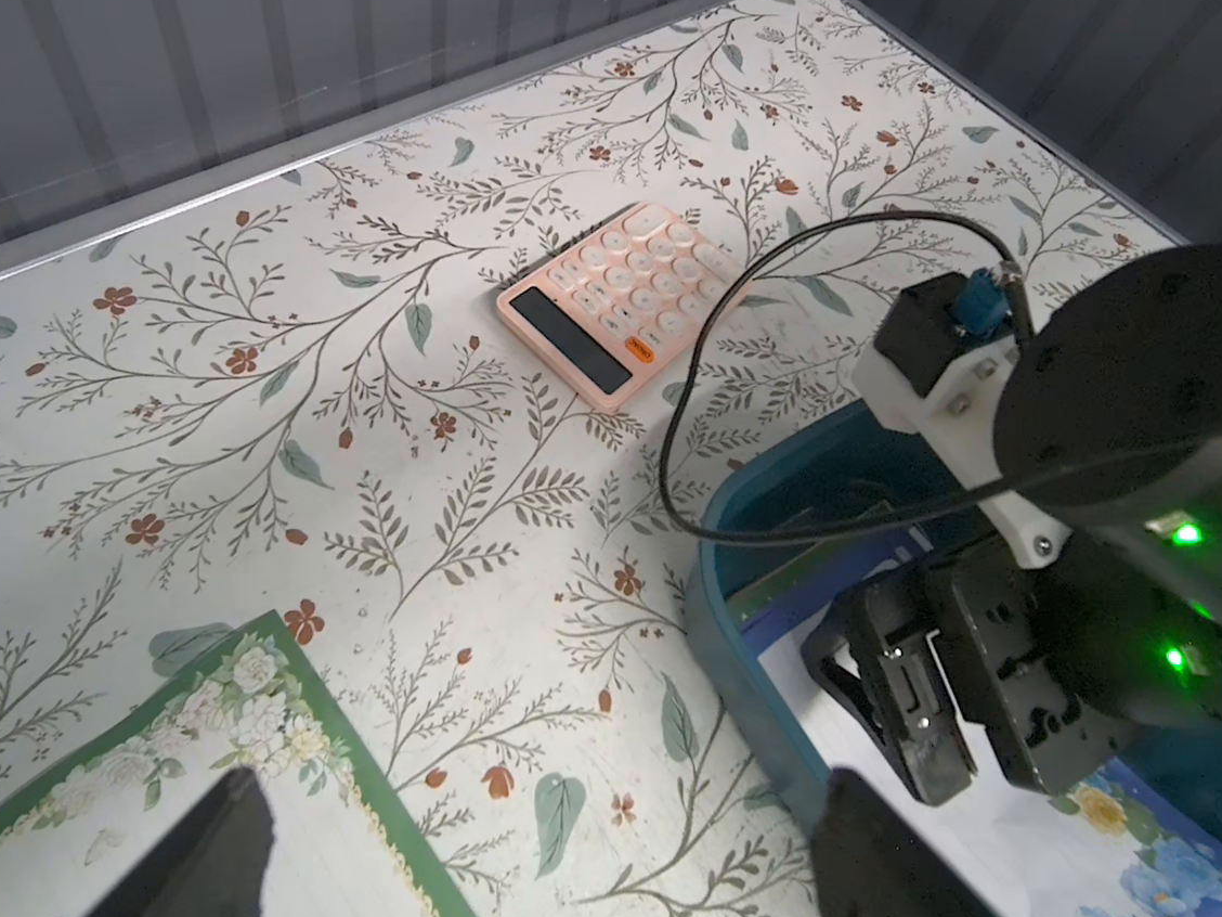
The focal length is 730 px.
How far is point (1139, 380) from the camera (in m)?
0.154
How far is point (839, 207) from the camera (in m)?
0.484
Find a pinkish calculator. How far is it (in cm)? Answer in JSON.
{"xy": [607, 307], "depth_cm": 39.5}
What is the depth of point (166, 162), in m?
0.439
